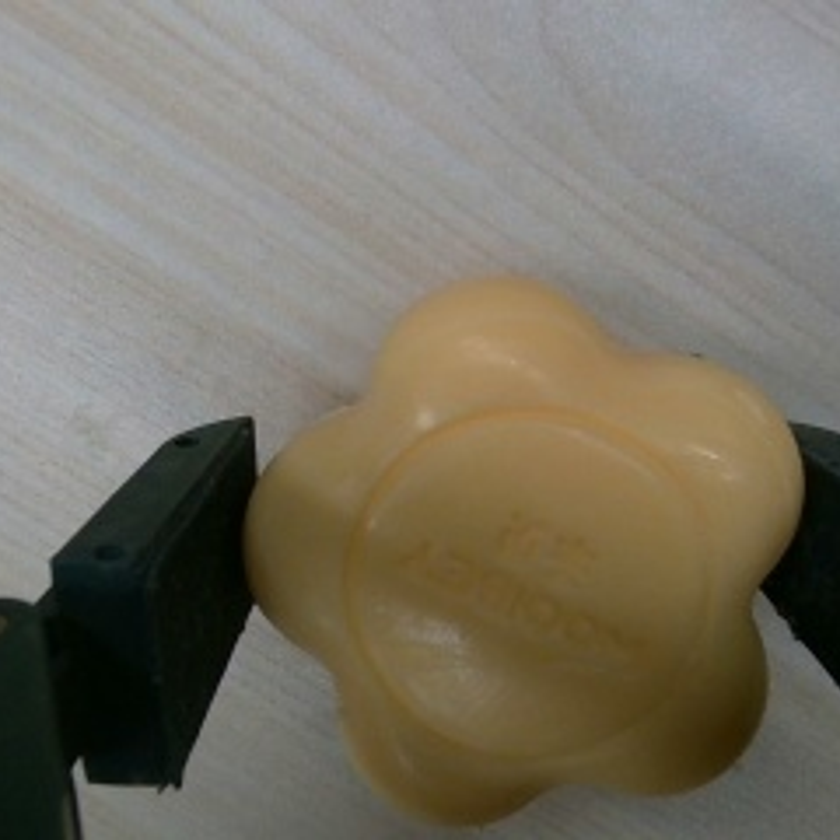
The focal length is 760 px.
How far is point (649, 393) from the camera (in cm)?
7.1
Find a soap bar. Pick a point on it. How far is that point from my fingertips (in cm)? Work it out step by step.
Where the fingertips would meet: pixel (500, 463), depth ~ 11.2 cm
Soap bar: pixel (523, 554), depth ~ 6.9 cm
Ahead = object depth - fingertip depth = 6.9 - 11.2 = -4.3 cm
Right of the fingertips ~ -0.1 cm
Down from the fingertips ~ 0.6 cm
Total distance = sqrt(ahead**2 + right**2 + down**2) = sqrt((-4.3)**2 + (-0.1)**2 + 0.6**2) = 4.3 cm
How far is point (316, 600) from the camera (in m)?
0.076
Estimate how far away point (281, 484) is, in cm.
7.8
